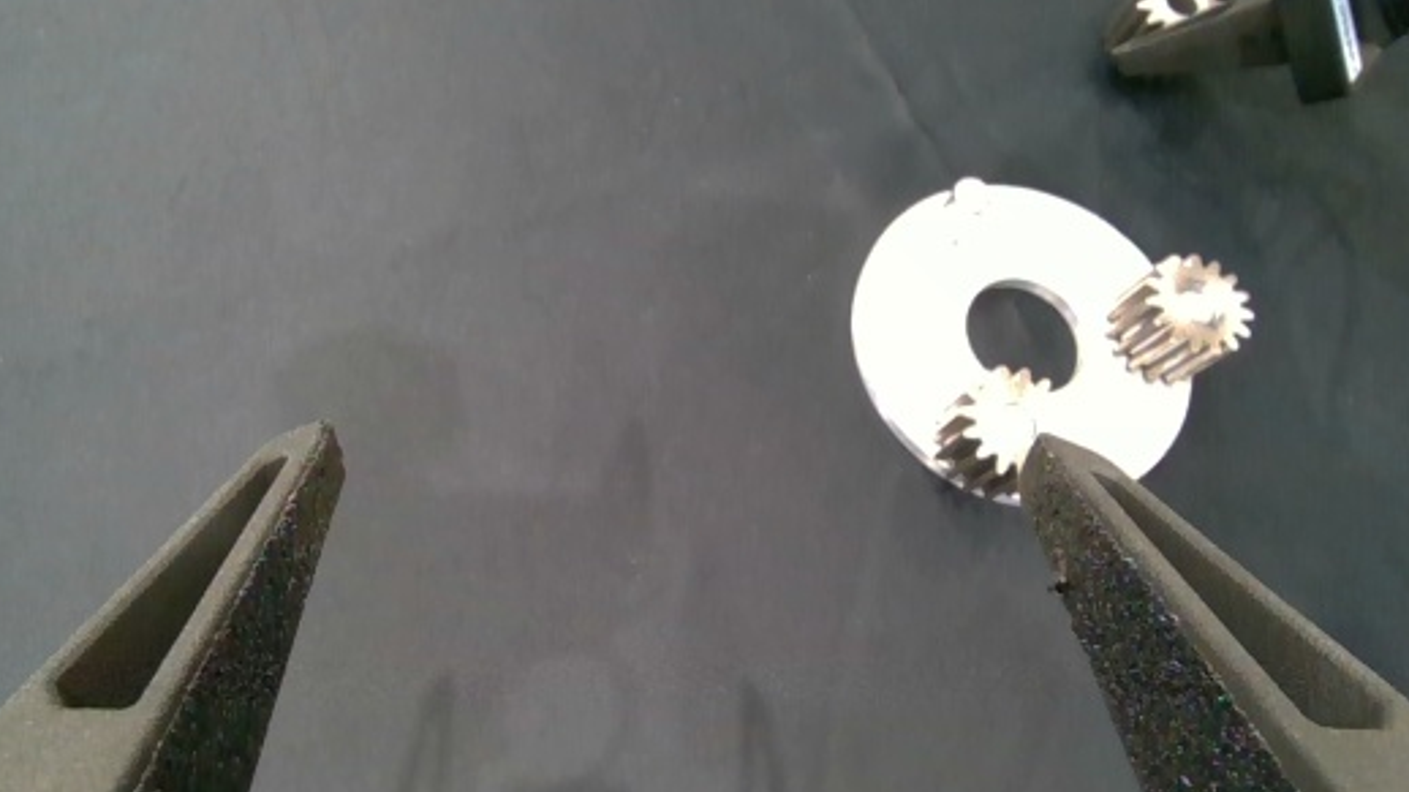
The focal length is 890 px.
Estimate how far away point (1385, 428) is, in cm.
36.0
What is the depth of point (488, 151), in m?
0.355
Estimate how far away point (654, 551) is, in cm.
31.3
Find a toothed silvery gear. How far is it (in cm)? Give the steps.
Location: (1181, 317)
Opposite edges: (1129, 363), (1231, 278)
Apparent size = sqrt((1231 - 1129)**2 + (363 - 278)**2) = 133 px
True size ~ 3.0 cm
Distance = focal length * true size / apparent size = 890 * 3.0 / 133 = 20.1 cm
